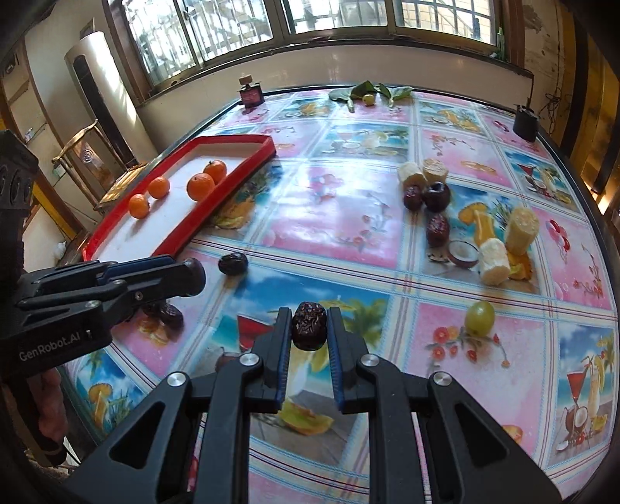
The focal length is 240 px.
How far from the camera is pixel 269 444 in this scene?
108 millimetres

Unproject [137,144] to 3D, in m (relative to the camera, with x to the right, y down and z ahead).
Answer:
(-1.280, -0.841, 1.315)

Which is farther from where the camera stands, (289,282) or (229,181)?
(229,181)

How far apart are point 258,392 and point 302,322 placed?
1.93 inches

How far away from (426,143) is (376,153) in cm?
8.0

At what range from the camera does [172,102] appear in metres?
1.246

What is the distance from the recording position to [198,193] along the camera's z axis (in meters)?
0.250

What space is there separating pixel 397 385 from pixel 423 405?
0.049 feet

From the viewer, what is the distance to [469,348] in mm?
124

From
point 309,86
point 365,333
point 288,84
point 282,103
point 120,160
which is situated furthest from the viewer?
point 120,160

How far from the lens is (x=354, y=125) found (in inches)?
12.83

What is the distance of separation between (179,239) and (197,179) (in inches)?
3.10

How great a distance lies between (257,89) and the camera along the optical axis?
18.54 inches

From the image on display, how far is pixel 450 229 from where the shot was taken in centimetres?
18.3

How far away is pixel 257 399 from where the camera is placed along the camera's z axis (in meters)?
0.064

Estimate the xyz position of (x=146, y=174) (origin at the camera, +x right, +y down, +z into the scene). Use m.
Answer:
(-0.327, -0.166, 0.386)

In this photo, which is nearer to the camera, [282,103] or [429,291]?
[429,291]

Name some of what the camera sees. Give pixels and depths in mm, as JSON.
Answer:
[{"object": "counter", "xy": [349, 217], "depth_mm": 210}, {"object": "small bottle", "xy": [250, 93], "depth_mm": 472}, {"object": "wrinkled date", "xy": [309, 326], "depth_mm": 111}, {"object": "green grape", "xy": [479, 318], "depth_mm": 118}, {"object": "dark plum", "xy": [436, 196], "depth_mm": 182}]
